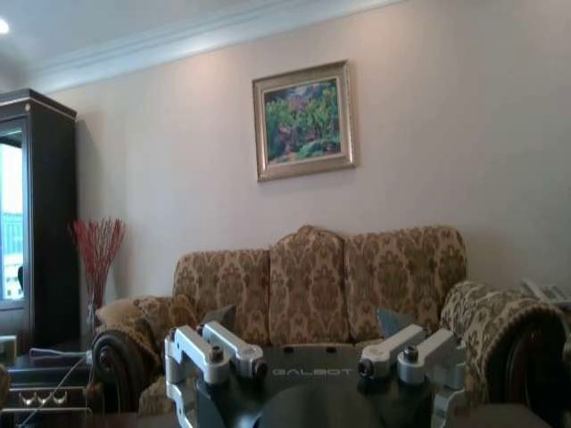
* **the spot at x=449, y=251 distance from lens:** 1.77 m
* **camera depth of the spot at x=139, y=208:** 2.56 m
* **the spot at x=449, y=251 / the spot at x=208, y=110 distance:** 2.01 m
